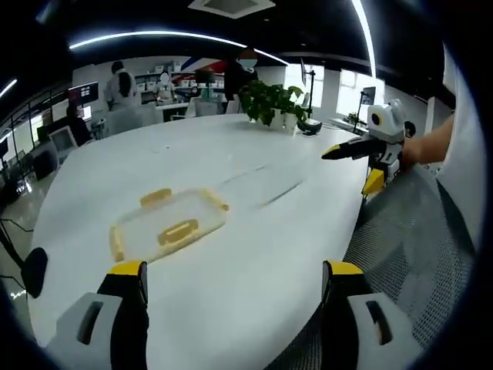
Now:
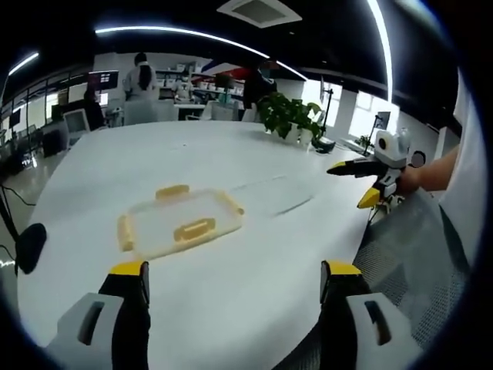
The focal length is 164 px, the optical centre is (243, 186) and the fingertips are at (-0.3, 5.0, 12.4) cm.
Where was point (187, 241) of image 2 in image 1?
[173, 244]
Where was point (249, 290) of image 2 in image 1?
[239, 286]
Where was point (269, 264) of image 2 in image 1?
[258, 258]
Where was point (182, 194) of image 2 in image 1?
[166, 198]
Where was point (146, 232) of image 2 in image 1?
[135, 240]
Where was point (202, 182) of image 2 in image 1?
[186, 182]
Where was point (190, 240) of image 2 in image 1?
[176, 242]
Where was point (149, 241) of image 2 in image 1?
[136, 249]
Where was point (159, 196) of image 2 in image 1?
[144, 203]
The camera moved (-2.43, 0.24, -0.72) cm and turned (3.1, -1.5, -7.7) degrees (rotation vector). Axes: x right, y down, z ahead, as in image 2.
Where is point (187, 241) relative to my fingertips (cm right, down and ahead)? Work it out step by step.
Match in image 1: (173, 244)
Lens distortion: too large to triangulate
Depth ~ 20.1 cm
Right of the camera ~ -7.4 cm
Down from the camera ~ 7.3 cm
From the fingertips = (right, down, depth) - fingertips = (-7.4, 7.3, 20.1) - (-0.3, 5.0, 12.4) = (-7.1, 2.3, 7.7) cm
Would the fingertips close on that exact spot? no
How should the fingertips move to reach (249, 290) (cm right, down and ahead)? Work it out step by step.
Match in image 1: (239, 286)
Lens distortion: too large to triangulate
Depth ~ 16.3 cm
Right of the camera ~ 0.7 cm
Down from the camera ~ 12.0 cm
From the fingertips = (right, down, depth) - fingertips = (0.7, 12.0, 16.3) - (-0.3, 5.0, 12.4) = (1.0, 7.0, 3.9) cm
Would the fingertips close on that exact spot? no
